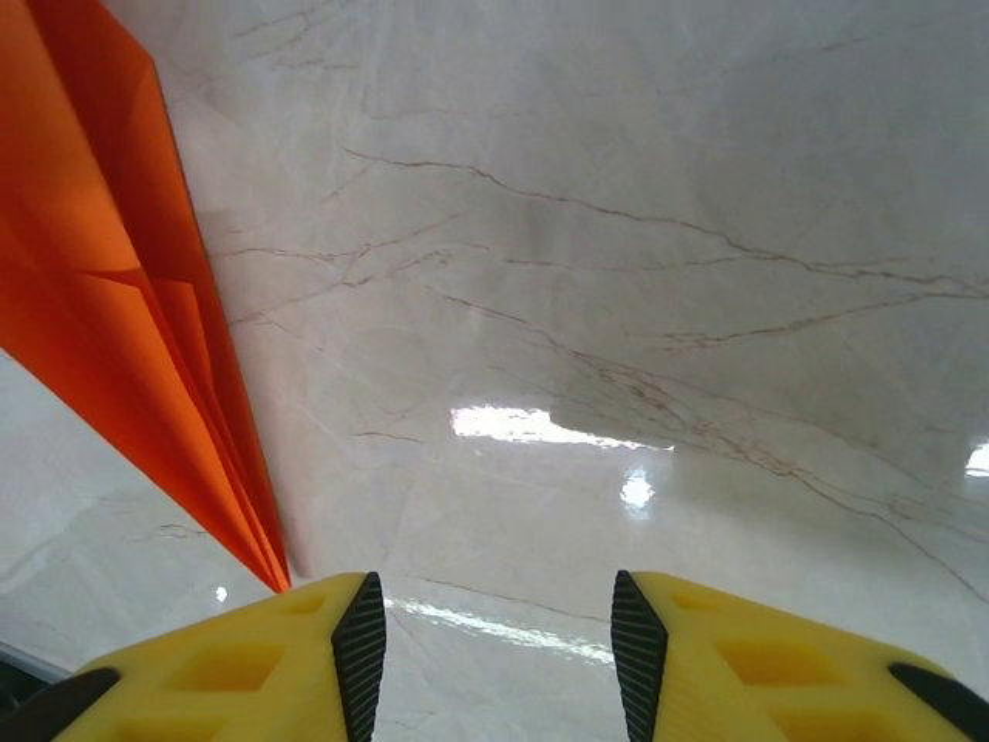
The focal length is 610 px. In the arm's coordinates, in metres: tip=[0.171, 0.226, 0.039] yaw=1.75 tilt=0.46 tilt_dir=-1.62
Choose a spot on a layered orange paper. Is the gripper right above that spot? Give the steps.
Layered orange paper: pixel (125, 328)
Spot straight below the gripper: (568, 497)
Offset right in the picture ≈ -0.098 m
Offset up in the picture ≈ 0.029 m
Picture right, in the arm's axes = (cos(yaw), sin(yaw)) = (cos(1.75), sin(1.75)) = (-0.178, 0.984)
Picture up, in the arm's axes = (-sin(yaw), cos(yaw)) = (-0.984, -0.178)
Move = offset right × picture right + offset up × picture up = -0.098 × (-0.178, 0.984) + 0.029 × (-0.984, -0.178) = (-0.011, -0.102) m
Goal = tip + move = (0.171, 0.226) + (-0.011, -0.102) = (0.160, 0.124) m
Distance to move = √((-0.011)² + (-0.102)²) = 0.103 m
Lined up (within 0.02 m)? 0.103 ≥ 0.02, so no
